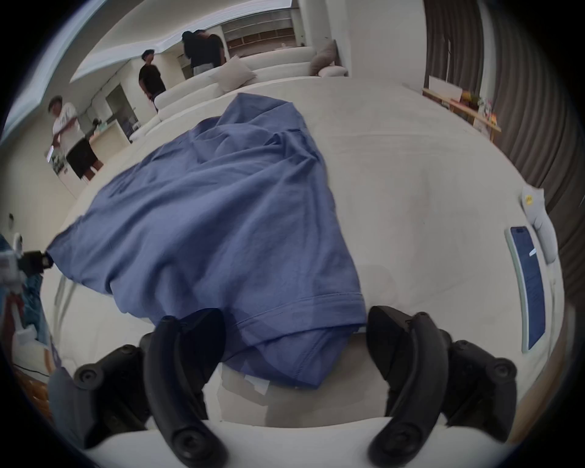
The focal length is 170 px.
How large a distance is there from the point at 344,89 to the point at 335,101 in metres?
0.144

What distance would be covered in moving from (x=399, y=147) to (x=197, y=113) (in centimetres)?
57.1

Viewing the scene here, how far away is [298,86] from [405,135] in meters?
0.407

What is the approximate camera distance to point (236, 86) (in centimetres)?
146.3

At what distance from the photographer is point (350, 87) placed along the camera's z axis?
0.344m

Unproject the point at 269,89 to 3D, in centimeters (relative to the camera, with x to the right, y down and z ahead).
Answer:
(-7.2, -46.5, 43.0)

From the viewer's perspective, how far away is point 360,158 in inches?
5.98

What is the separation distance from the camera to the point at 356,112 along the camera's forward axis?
221mm

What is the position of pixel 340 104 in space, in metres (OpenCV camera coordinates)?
(0.086, -0.234, 0.249)

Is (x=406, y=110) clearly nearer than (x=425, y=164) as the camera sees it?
No

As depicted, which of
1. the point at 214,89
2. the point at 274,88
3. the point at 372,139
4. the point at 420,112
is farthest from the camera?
the point at 214,89

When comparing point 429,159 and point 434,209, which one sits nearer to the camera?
point 434,209

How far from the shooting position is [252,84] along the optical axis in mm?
1451

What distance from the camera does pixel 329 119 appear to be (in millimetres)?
210

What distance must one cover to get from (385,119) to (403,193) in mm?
170

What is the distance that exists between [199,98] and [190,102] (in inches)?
6.11

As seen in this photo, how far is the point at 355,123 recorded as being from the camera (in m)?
0.198

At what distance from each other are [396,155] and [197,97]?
2573 millimetres

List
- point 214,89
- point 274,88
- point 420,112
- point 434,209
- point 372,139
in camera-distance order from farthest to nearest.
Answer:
point 214,89, point 274,88, point 420,112, point 372,139, point 434,209

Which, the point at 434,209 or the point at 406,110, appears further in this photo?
the point at 406,110

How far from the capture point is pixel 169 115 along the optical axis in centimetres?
165.1

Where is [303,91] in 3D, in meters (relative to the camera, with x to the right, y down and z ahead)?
(0.027, -0.355, 0.338)

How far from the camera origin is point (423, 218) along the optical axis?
11.2cm
